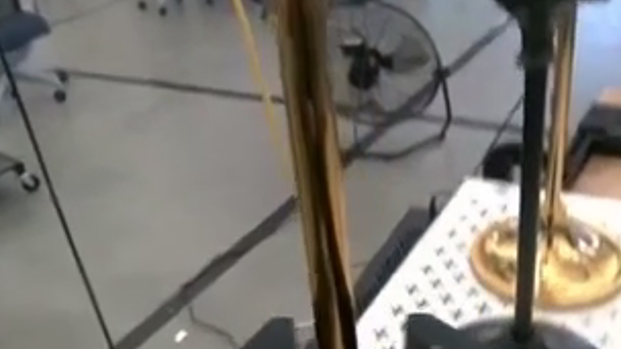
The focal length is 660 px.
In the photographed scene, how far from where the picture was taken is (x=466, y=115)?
110.04 inches

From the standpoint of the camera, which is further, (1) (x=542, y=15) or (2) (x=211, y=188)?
(2) (x=211, y=188)

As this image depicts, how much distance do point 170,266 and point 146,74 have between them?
6.258ft

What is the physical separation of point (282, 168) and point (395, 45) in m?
0.680

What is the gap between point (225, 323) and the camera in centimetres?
179.7

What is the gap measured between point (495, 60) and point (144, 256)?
6.602 feet

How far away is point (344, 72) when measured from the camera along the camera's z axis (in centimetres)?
267.1

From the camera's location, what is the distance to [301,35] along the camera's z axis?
0.076m

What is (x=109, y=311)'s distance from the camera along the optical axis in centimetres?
188.9

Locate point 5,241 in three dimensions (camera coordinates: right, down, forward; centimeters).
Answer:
(-110.6, 24.3, 232.8)

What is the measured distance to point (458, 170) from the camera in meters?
2.410

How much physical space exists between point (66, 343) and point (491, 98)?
2003mm

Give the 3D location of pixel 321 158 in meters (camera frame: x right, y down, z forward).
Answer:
(0.001, -0.002, 0.084)

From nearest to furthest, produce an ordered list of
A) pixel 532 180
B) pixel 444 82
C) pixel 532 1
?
1. pixel 532 1
2. pixel 532 180
3. pixel 444 82

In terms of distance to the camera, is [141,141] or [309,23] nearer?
[309,23]

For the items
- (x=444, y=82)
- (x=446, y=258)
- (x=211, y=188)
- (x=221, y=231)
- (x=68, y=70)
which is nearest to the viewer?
(x=446, y=258)

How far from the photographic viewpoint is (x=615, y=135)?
0.652m

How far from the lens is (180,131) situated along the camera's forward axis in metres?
3.001

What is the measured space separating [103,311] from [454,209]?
1734 mm

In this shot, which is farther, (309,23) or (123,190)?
(123,190)

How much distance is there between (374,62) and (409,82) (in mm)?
219

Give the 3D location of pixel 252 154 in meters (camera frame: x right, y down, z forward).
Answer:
(-0.241, -0.080, 2.714)

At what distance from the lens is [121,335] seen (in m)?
1.788
